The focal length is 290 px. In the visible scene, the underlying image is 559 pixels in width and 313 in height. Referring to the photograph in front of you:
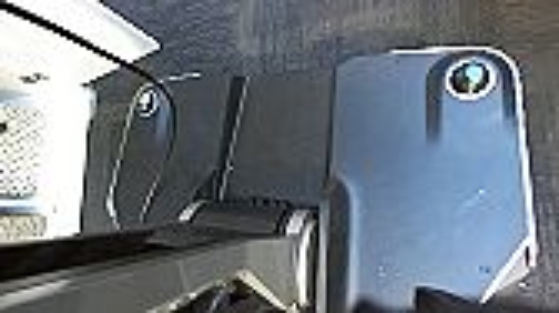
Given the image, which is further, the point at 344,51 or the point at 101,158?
the point at 101,158

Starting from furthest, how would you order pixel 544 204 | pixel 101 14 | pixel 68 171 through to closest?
pixel 68 171 > pixel 101 14 > pixel 544 204

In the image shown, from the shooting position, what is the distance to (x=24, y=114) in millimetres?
874

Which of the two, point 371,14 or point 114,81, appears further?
point 114,81

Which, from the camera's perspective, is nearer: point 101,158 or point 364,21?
point 364,21

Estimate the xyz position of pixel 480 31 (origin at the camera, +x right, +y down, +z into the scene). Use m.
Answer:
(0.403, -0.246, 0.556)

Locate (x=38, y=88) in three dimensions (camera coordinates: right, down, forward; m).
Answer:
(-0.735, -0.223, 0.908)

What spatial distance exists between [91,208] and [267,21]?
2.511 feet

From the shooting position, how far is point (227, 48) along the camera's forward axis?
2.510 feet

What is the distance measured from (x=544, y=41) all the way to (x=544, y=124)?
0.490 ft

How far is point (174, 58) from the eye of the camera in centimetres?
83.8

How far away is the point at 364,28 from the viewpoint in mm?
638

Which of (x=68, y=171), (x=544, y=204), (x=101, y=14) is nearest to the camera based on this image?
(x=544, y=204)

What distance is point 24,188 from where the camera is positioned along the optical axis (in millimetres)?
848

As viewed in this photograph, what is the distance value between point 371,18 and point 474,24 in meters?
0.197

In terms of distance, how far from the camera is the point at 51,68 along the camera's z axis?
0.840m

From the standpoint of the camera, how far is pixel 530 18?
52.4 cm

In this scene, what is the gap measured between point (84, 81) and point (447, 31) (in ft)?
3.371

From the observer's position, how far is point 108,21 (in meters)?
0.694

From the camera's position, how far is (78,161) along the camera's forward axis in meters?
0.943

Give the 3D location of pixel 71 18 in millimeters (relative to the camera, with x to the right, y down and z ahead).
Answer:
(-454, -320, 655)

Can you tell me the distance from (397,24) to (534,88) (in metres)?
0.276

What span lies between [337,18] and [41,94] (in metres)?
0.922
